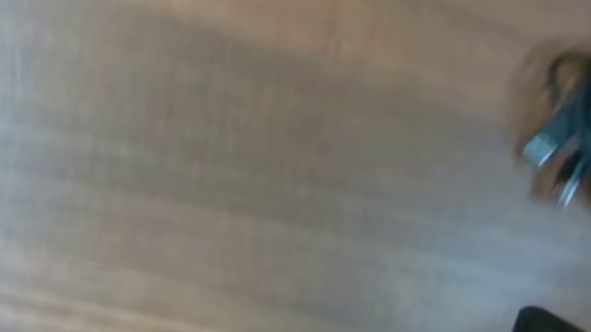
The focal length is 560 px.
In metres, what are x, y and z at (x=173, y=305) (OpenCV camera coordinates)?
(-0.053, 0.060, 0.244)

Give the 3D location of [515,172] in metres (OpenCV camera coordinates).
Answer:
(0.119, 0.003, 0.316)

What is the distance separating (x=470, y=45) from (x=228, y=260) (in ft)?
0.58

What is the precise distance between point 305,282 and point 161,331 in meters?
0.07

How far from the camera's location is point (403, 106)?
0.29m

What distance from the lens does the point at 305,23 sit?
0.921 feet

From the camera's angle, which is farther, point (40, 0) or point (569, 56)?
point (569, 56)

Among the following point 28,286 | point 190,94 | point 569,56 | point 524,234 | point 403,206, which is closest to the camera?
point 28,286

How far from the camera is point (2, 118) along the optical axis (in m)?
0.23

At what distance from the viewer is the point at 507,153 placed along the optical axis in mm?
315

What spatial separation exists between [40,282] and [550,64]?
29.4 centimetres

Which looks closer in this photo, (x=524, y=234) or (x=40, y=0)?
(x=40, y=0)

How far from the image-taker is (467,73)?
312mm

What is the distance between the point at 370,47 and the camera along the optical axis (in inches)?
11.51

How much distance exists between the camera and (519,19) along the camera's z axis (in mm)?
329

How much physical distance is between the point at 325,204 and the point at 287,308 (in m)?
0.05

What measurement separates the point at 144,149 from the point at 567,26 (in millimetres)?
259

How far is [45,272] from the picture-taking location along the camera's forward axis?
227mm

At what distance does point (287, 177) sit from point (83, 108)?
99 millimetres

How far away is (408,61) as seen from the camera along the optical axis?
0.983ft

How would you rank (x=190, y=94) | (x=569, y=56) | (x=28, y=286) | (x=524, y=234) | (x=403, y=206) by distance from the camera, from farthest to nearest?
1. (x=569, y=56)
2. (x=524, y=234)
3. (x=403, y=206)
4. (x=190, y=94)
5. (x=28, y=286)

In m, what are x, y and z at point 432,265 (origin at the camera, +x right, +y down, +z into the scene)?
(0.068, 0.049, 0.291)

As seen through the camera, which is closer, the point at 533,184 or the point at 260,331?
the point at 260,331
